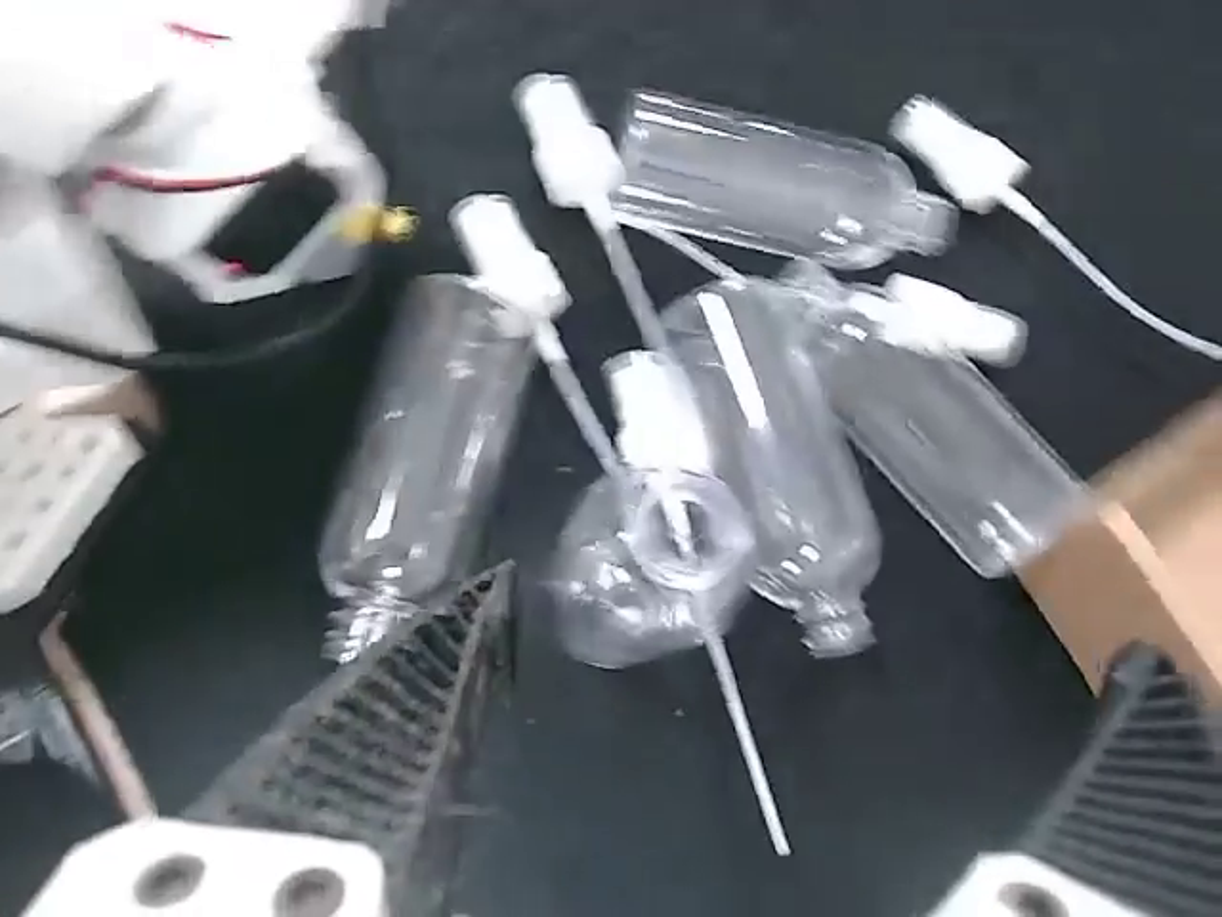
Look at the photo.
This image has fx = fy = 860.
Grasp planning: width of the bottle located at <715, 172>?
Options: 3.0 in | 1.8 in
=> 1.8 in
Which is at less depth: the cardboard box located at <1131, 574> or the bottle located at <715, 172>?
Options: the bottle | the cardboard box
=> the cardboard box
wondering how long the bottle located at <715, 172> is
Options: 4.8 in | 2.8 in
=> 4.8 in
